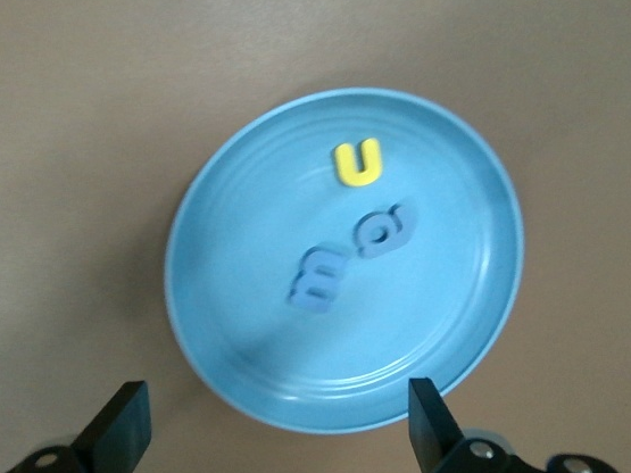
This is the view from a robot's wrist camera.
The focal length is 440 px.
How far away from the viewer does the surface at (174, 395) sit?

0.264 meters

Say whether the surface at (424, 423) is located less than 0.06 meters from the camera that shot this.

no

